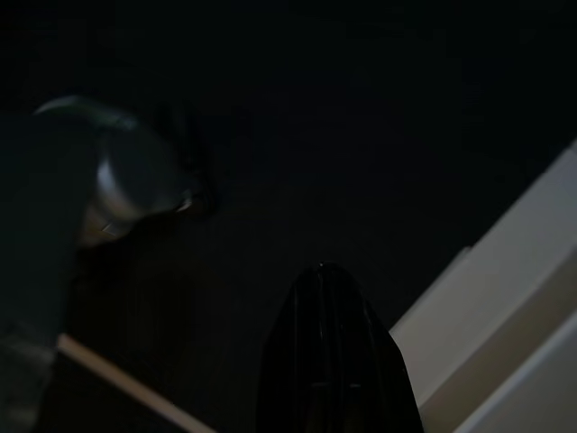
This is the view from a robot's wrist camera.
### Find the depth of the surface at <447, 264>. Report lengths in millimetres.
Roughly 587 mm from the viewpoint.

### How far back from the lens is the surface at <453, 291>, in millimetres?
That's 621 mm.

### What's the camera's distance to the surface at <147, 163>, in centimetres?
Estimated at 28.2 cm.

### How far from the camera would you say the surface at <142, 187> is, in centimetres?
It's about 27.4 cm away.

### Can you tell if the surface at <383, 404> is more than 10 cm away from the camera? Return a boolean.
false

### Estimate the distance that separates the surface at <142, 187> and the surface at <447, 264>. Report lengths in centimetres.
Roughly 49.6 cm in a straight line.

